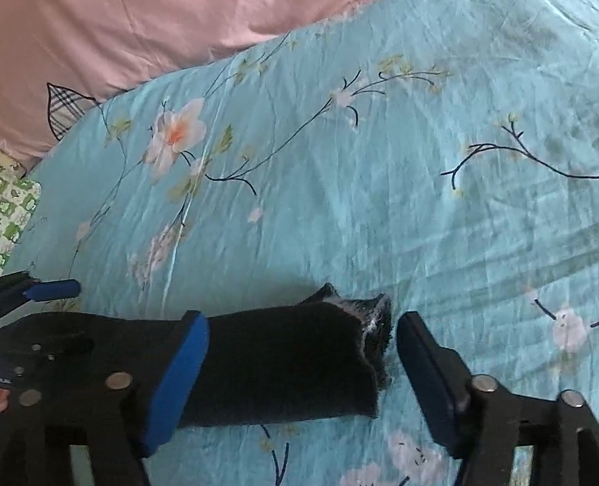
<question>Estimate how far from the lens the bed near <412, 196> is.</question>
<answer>16.4 centimeters</answer>
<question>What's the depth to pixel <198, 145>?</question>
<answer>31.3 centimeters</answer>
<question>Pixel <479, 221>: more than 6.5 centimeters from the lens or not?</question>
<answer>yes</answer>
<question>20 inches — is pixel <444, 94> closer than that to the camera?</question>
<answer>yes</answer>
